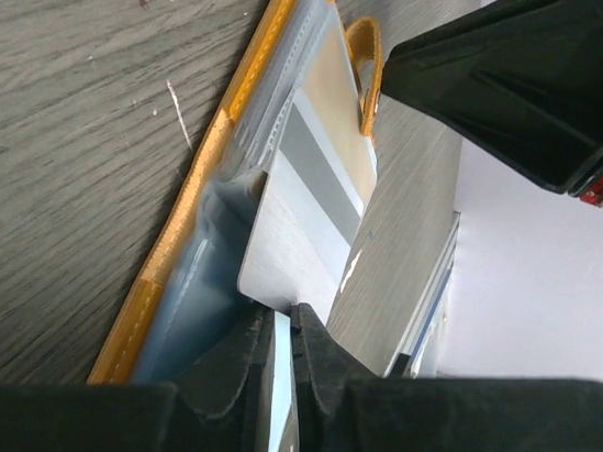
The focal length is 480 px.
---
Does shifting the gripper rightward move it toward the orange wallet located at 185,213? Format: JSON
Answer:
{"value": false}
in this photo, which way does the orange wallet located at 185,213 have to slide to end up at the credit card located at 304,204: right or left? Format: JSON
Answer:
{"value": "right"}
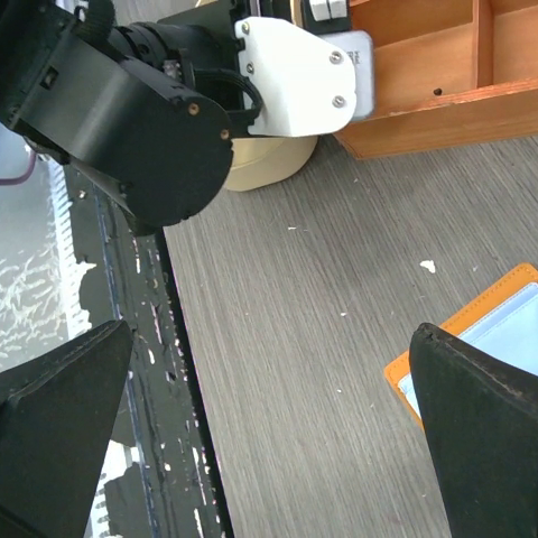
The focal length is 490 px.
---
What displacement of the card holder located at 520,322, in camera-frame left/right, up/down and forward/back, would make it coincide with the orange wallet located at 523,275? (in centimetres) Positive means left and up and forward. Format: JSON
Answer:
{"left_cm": -0.6, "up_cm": 2.5, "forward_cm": 0.9}
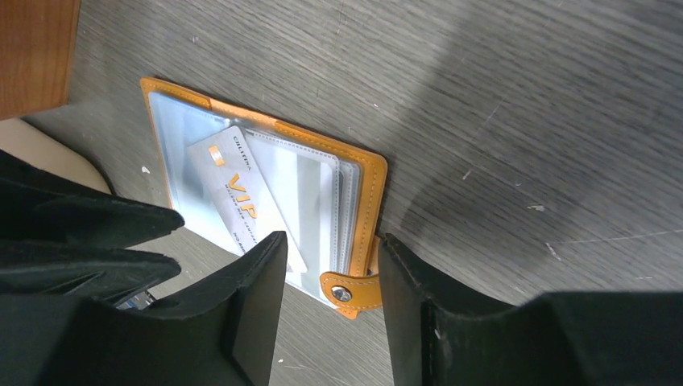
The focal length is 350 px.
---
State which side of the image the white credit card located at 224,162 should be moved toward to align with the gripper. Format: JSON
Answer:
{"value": "right"}
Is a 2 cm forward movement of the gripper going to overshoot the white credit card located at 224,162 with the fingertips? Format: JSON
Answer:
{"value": false}
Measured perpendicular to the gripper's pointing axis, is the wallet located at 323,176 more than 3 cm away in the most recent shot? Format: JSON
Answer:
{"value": false}
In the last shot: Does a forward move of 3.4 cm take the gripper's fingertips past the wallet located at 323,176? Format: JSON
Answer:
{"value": true}
